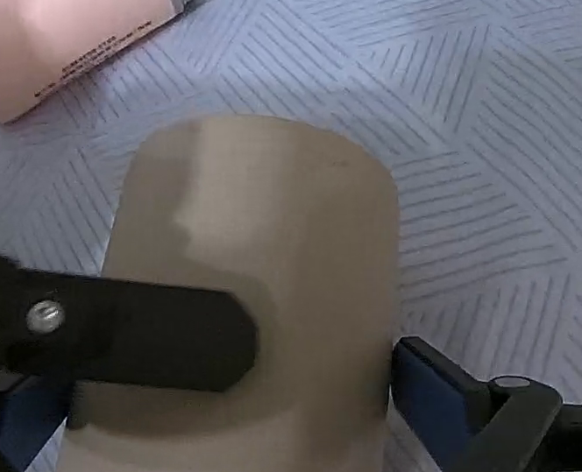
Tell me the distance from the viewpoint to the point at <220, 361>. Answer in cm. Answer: Depth: 10.6 cm.
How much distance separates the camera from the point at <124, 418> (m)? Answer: 0.111 m, roughly.
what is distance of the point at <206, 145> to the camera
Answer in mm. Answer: It's 128 mm away.
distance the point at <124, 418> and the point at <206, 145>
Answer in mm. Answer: Close to 55 mm.
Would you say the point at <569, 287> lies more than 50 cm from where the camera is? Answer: no
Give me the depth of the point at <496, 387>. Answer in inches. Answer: 4.0 in, roughly.
